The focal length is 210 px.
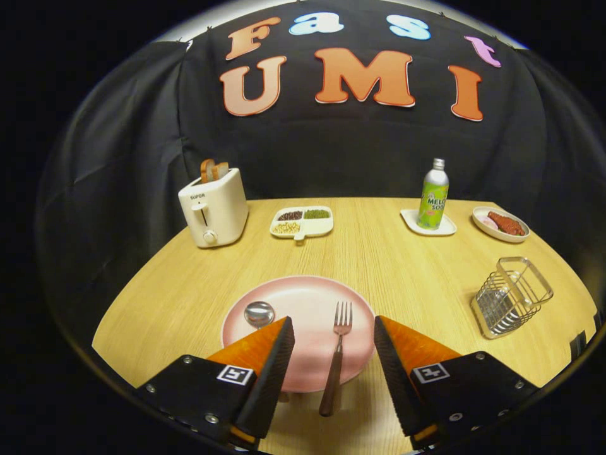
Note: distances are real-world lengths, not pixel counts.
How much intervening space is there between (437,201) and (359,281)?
278mm

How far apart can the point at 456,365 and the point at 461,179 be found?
853 mm

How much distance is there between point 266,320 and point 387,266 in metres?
0.234

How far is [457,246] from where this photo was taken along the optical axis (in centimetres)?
36.2

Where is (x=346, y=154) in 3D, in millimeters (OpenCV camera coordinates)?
(151, -307, 700)

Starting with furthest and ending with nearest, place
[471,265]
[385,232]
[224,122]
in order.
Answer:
1. [224,122]
2. [385,232]
3. [471,265]

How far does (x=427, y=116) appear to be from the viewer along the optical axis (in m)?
0.537

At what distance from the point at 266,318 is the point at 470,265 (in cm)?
38.2

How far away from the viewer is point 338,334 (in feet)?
0.736

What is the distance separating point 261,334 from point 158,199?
940 mm

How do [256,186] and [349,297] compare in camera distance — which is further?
[256,186]

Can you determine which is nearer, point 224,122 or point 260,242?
point 260,242

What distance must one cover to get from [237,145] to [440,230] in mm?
804

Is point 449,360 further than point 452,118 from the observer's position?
No

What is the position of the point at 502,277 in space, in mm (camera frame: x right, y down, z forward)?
(240, 68, 157)

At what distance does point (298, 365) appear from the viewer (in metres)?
0.188

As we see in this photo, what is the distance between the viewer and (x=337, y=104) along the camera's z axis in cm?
59.6

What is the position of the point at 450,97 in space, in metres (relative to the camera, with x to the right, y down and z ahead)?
(0.497, -0.558, 0.451)

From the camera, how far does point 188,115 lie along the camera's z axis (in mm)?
698

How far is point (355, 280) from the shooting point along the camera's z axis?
0.325 metres

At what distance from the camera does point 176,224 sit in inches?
34.93

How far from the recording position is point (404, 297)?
0.270m

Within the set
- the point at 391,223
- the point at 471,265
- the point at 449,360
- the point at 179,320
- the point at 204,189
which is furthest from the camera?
the point at 391,223
